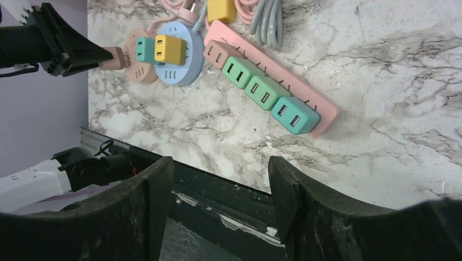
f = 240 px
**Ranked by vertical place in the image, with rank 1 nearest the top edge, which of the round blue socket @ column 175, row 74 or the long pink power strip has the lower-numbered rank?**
the long pink power strip

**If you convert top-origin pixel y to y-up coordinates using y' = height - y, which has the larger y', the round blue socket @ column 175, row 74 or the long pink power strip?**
the long pink power strip

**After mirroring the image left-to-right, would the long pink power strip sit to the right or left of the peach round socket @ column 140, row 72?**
left

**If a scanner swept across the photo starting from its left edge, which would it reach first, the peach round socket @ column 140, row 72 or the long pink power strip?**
the peach round socket

